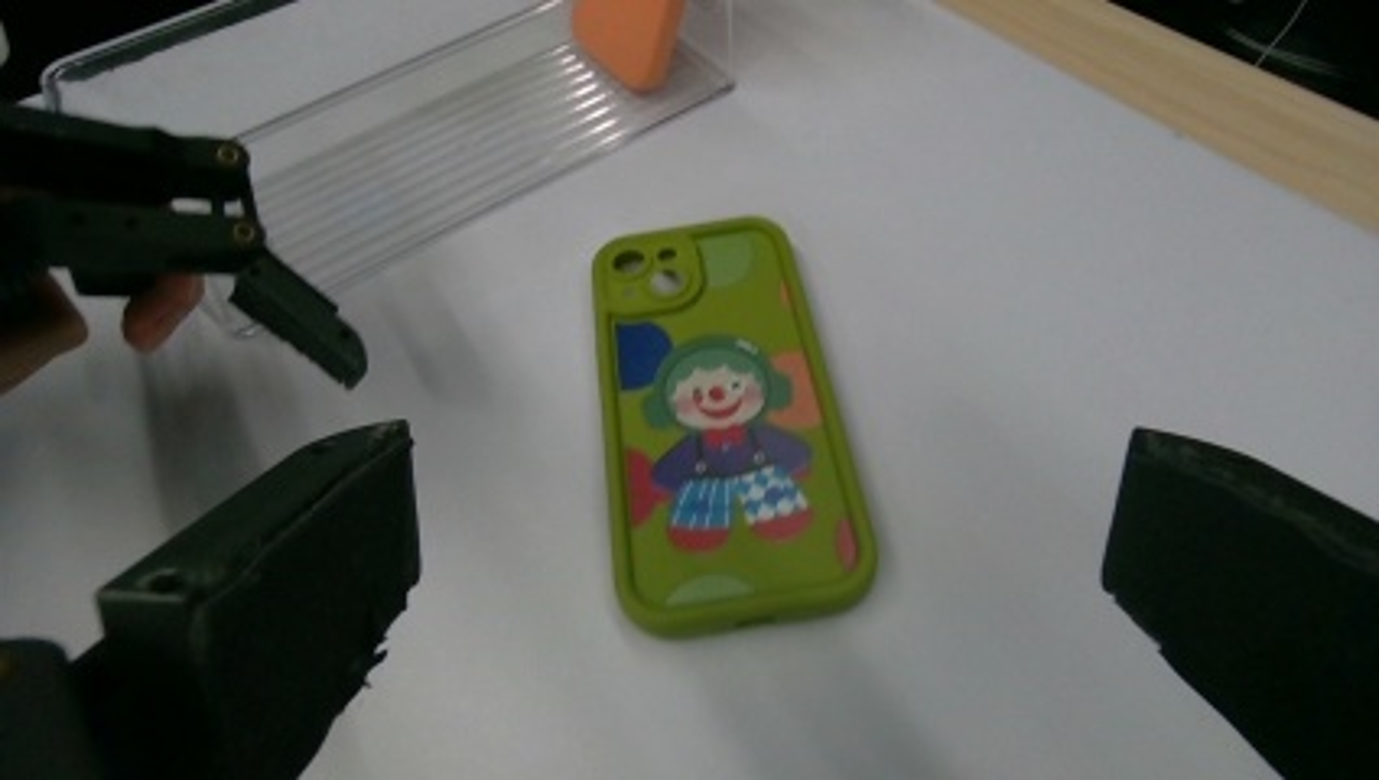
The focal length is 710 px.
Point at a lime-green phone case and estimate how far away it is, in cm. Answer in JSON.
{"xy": [743, 544], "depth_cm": 20.4}
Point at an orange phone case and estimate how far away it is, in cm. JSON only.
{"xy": [626, 43], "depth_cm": 33.9}
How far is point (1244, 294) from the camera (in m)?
0.245
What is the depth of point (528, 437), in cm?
24.5
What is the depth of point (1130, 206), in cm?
27.3
